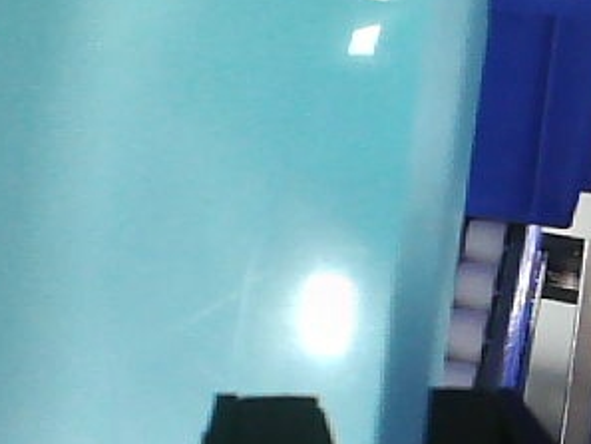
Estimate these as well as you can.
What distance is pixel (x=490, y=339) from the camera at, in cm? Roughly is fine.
53 centimeters

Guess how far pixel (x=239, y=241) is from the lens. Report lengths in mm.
239 millimeters

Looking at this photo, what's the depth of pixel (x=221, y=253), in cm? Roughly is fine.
24 centimeters

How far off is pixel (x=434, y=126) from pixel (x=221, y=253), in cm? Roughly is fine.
13 centimeters

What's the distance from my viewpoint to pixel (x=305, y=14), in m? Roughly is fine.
0.25 meters

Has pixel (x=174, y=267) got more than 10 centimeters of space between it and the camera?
Yes

